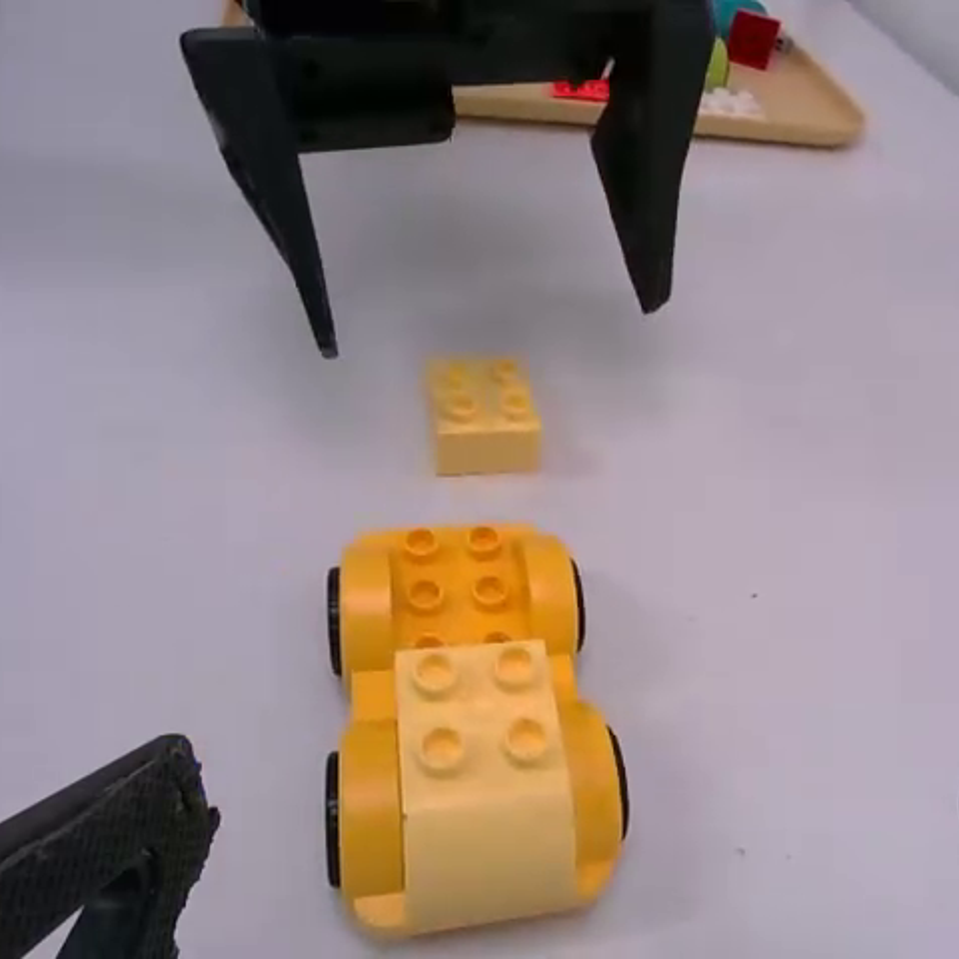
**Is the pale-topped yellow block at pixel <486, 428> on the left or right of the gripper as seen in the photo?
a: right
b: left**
b

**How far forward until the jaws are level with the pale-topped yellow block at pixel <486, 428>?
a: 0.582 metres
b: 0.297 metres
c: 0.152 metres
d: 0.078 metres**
c

